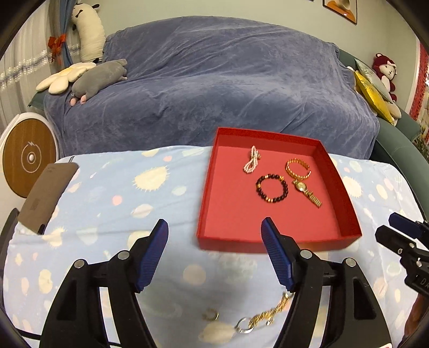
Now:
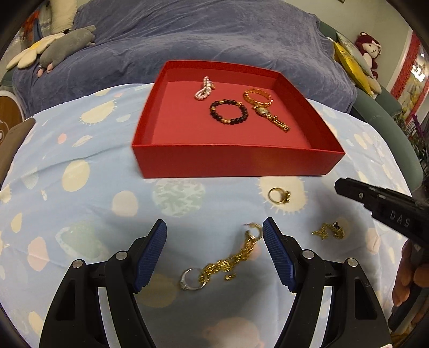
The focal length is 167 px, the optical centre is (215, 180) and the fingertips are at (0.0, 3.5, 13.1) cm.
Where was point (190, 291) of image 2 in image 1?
[242, 333]
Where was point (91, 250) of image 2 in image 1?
[166, 308]
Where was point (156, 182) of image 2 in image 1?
[219, 258]
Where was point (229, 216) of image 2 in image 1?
[272, 283]
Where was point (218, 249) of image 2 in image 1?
[263, 304]
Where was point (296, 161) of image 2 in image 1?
[325, 243]
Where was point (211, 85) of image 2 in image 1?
[257, 156]
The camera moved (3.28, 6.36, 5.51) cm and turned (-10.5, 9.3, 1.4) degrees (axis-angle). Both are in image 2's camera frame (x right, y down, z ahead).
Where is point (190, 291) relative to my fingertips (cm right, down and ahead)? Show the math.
In image 1: (242, 333)
Lens distortion: too large to triangulate
Depth by eye ~ 11.2 cm
Right of the camera ~ -2.0 cm
Down from the camera ~ 9.1 cm
From the fingertips = (right, down, depth) - fingertips = (-2.0, 9.1, 11.2) - (0.0, 3.5, 13.1) = (-2.0, 5.6, -1.9) cm
Between the fingers? no
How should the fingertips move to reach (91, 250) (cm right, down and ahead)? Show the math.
In image 1: (166, 308)
Lens distortion: too large to triangulate
Depth by eye ~ 11.2 cm
Right of the camera ~ -11.6 cm
Down from the camera ~ 6.6 cm
From the fingertips = (right, down, depth) - fingertips = (-11.6, 6.6, 11.2) - (0.0, 3.5, 13.1) = (-11.6, 3.1, -1.9) cm
Between the fingers? no
